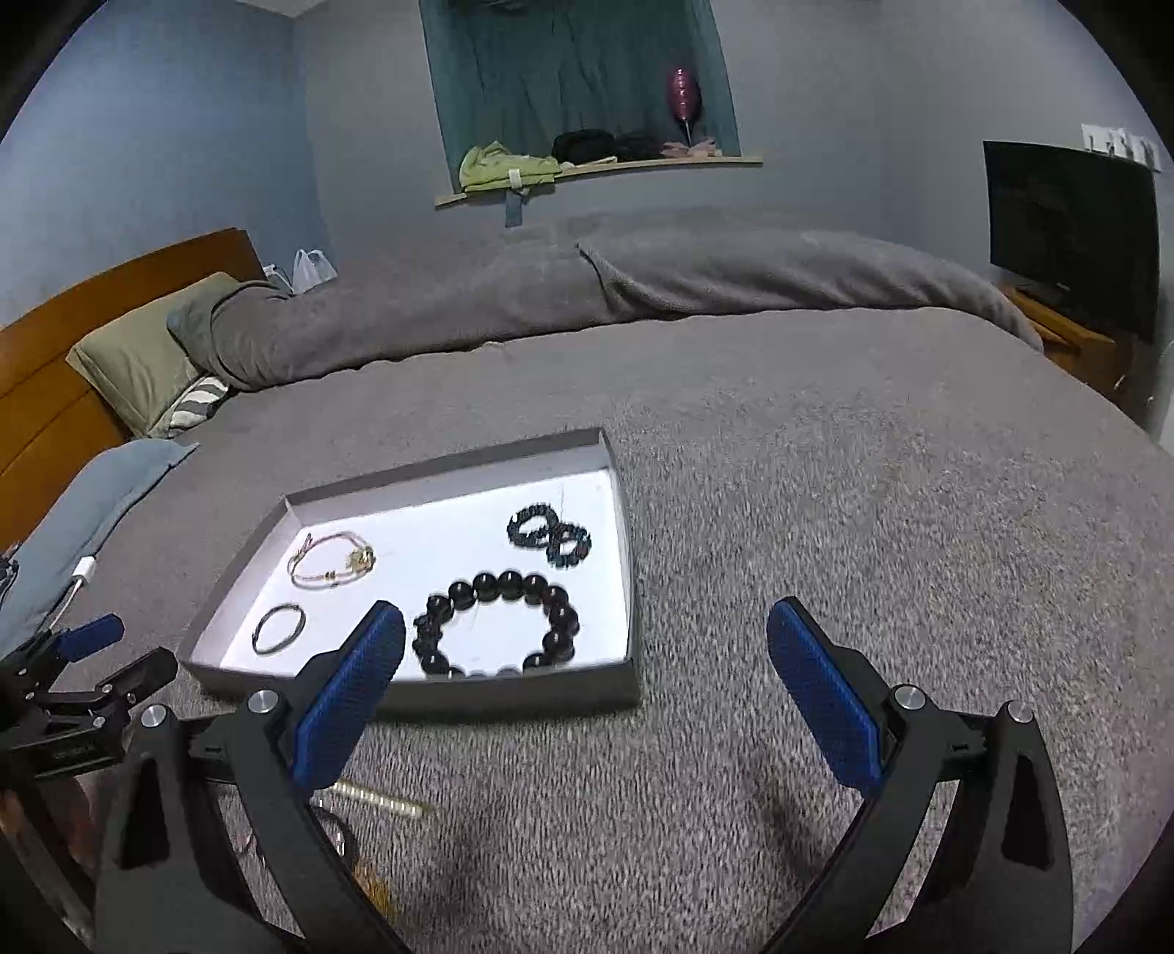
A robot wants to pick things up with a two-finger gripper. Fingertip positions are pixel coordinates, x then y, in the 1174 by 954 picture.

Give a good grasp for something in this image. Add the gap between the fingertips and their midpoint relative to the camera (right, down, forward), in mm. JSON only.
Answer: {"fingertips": [[527, 666], [533, 748]], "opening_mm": 42, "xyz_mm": [-22, 95, 175]}

